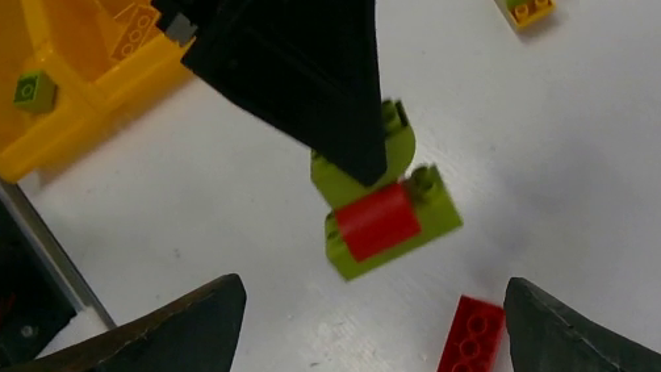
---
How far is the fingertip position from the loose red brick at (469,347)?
206mm.
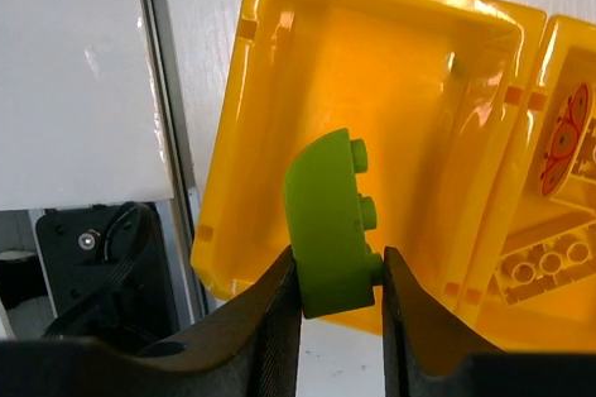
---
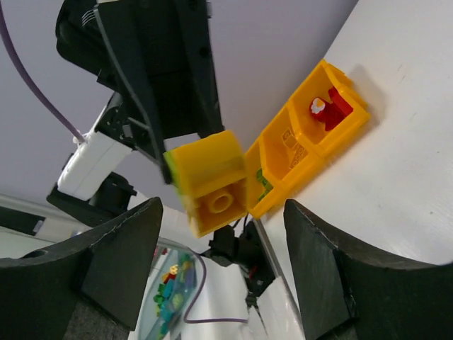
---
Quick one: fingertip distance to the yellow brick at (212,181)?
13mm.
